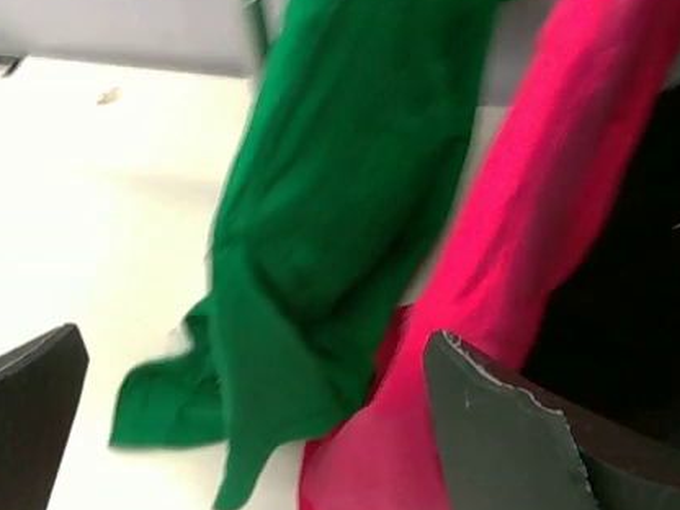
Operator: Of the surface at (144, 406) and the surface at (193, 98), which one is farther from the camera?
Robot: The surface at (193, 98)
Operator: Compute the norm of the vector from the surface at (7, 394) to the surface at (481, 411).
Robot: 3.2 inches
Operator: How far is the surface at (481, 411) from where the picture was taken?
Robot: 4.5 inches
